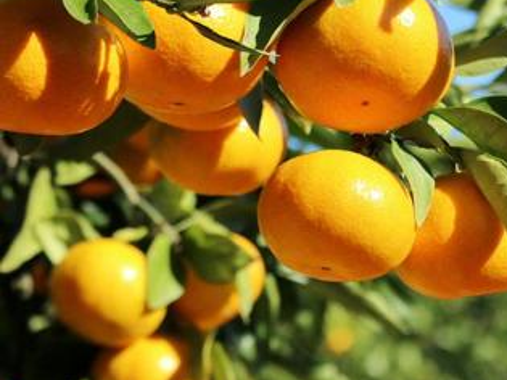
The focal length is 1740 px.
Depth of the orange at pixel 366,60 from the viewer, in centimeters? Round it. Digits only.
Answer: 63
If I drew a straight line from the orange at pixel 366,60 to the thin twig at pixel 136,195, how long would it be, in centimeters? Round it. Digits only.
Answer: 32
